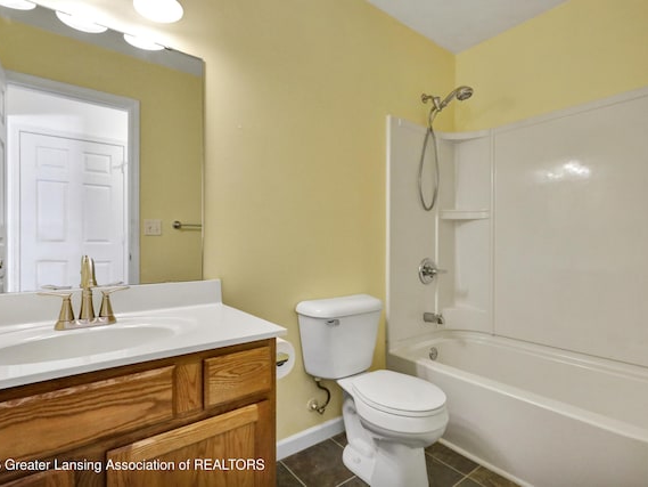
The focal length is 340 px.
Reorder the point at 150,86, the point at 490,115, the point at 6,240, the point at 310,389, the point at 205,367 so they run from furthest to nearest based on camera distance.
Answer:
1. the point at 490,115
2. the point at 310,389
3. the point at 150,86
4. the point at 6,240
5. the point at 205,367

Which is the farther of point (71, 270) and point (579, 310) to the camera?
point (579, 310)

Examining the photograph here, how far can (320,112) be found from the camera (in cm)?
183

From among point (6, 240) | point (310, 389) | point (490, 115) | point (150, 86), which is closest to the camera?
point (6, 240)

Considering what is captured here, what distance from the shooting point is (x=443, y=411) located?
1.37 metres

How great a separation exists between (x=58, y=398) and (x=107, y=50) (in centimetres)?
119

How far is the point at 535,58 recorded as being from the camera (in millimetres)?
2130

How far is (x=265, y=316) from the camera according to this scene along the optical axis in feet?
5.41

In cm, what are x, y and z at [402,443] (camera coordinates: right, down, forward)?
(32, 81, 138)

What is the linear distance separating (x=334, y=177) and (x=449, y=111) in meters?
1.27

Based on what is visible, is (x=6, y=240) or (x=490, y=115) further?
(x=490, y=115)

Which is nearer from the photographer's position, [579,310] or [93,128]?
[93,128]

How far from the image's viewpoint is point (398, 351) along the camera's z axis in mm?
2066

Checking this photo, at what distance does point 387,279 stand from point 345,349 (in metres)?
0.58

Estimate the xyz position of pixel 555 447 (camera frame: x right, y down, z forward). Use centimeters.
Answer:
(95, 83, 138)

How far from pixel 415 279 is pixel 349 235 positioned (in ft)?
2.02

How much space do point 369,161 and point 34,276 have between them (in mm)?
1620

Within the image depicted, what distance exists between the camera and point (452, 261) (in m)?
2.47

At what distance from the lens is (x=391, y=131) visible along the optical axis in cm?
210

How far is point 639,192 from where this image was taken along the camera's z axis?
5.61 ft

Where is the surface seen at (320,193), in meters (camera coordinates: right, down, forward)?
(-0.02, -0.27, 1.84)

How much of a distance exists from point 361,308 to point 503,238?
1167 millimetres

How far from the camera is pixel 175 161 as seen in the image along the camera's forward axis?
4.68 feet
